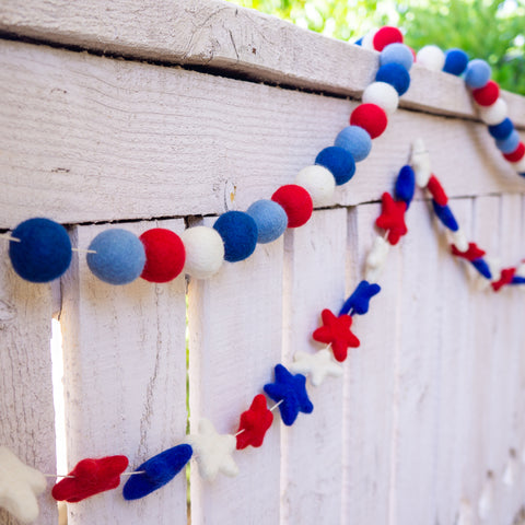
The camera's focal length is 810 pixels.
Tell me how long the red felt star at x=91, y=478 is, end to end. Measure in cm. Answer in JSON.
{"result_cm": 4.3}

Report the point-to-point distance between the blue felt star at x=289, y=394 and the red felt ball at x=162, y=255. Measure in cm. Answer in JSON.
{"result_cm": 14.8}

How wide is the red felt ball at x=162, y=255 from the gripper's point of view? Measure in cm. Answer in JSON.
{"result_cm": 2.8}

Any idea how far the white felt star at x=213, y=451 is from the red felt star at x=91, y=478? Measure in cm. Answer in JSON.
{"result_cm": 8.3}

